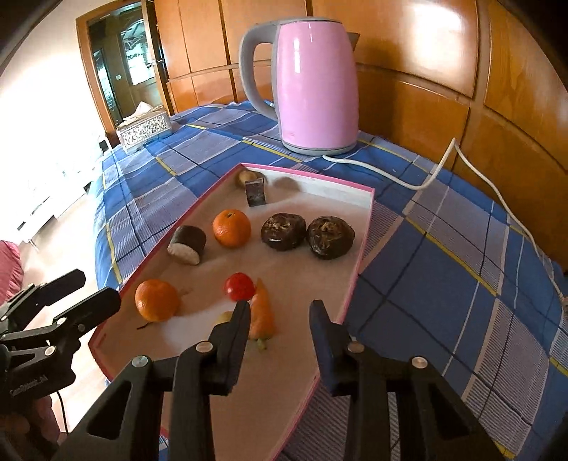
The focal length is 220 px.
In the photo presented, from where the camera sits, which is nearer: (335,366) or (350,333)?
(335,366)

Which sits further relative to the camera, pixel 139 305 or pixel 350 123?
pixel 350 123

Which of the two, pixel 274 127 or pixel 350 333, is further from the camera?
pixel 274 127

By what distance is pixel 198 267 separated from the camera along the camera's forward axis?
212 millimetres

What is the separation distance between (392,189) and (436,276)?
0.140m

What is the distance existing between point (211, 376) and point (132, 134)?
685 millimetres

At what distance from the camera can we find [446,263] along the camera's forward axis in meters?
0.194

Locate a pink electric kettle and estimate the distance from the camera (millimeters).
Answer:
[312,84], 250 millimeters

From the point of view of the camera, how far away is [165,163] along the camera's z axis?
1.330ft

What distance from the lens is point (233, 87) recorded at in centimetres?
64.2

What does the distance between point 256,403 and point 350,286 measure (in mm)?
114

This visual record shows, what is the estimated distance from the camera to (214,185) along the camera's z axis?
0.256 meters

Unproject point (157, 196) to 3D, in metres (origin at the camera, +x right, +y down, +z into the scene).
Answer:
(-0.203, -0.085, 0.316)

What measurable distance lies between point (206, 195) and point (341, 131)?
23.1 centimetres

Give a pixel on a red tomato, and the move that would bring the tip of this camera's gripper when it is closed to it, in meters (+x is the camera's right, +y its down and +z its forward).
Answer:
[239,286], offset (-0.033, -0.005, 0.042)

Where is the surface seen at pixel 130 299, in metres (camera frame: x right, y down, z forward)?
(-0.149, 0.051, 0.176)

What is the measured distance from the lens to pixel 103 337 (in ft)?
0.480

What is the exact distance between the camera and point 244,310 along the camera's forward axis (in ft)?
0.330

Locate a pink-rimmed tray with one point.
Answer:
(362, 233)

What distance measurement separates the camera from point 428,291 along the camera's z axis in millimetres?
178
